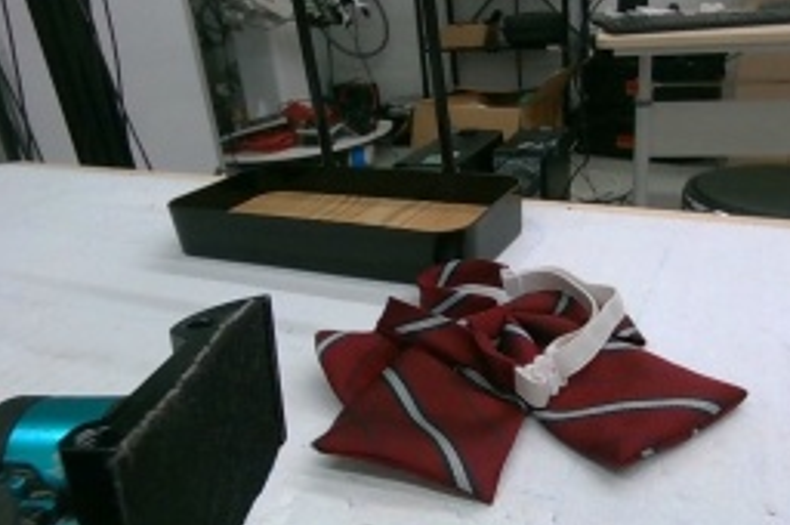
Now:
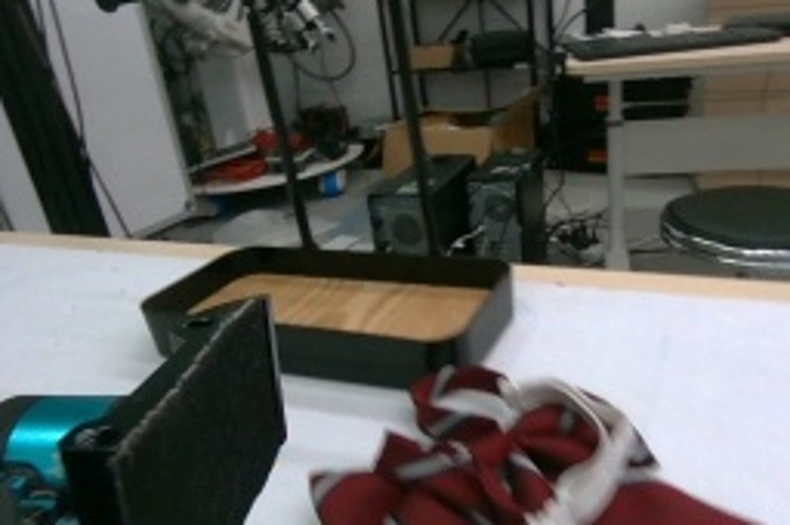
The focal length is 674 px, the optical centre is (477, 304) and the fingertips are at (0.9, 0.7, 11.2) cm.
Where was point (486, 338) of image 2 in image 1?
[494, 244]
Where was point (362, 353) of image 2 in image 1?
[374, 255]
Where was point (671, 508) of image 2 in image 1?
[653, 371]
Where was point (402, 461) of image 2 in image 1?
[402, 322]
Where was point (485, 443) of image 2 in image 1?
[482, 315]
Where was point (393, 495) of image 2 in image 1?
[392, 350]
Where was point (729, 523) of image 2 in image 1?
[708, 384]
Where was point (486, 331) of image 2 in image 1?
[494, 238]
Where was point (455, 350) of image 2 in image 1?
[462, 245]
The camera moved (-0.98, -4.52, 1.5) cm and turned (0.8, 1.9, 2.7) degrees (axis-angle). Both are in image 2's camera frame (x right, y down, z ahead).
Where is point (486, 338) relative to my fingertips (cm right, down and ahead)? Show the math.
Match in image 1: (494, 244)
Lens distortion: small
Without the rotation = (494, 244) rotated by (-0.8, -1.9, -2.7) degrees = (469, 253)
Disparity in y = 253 - 338 = -85 px
Pixels from centre = 253 - 304 = -51 px
Depth = (focal length * move down - pixels from centre * move ahead) / disparity = (674 * (-4.52) - (-51) * 1.5) / (-85) = (-3046.48 - (-76.5)) / (-85) = -2969.98 / (-85) = 34.9 cm
Right of the camera = (x - centre x) * depth / focal length = (486 - 477) * 34.9 / 674 = 0.5 cm
Down from the camera = (y - centre y) * depth / focal length = (338 - 304) * 34.9 / 674 = 1.8 cm
From the fingertips = (right, down, depth) - fingertips = (0.5, 1.8, 34.9) - (0.9, 0.7, 11.2) = (-0.4, 1.1, 23.7) cm
Between the fingers? no
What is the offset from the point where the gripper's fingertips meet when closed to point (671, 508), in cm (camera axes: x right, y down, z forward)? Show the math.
Match in image 1: (653, 371)
Lens distortion: small
Without the rotation = (653, 371) rotated by (-0.8, -1.9, -2.7) degrees = (633, 372)
Disparity in y = 372 - 508 = -136 px
Pixels from centre = 372 - 304 = 68 px
Depth = (focal length * move down - pixels from centre * move ahead) / disparity = (674 * (-4.52) - 68 * 1.5) / (-136) = (-3046.48 - 102) / (-136) = -3148.48 / (-136) = 23.2 cm
Right of the camera = (x - centre x) * depth / focal length = (671 - 477) * 23.2 / 674 = 6.7 cm
Down from the camera = (y - centre y) * depth / focal length = (508 - 304) * 23.2 / 674 = 7.0 cm
From the fingertips = (right, down, depth) - fingertips = (6.7, 7.0, 23.2) - (0.9, 0.7, 11.2) = (5.8, 6.3, 12.0) cm
Between the fingers? no
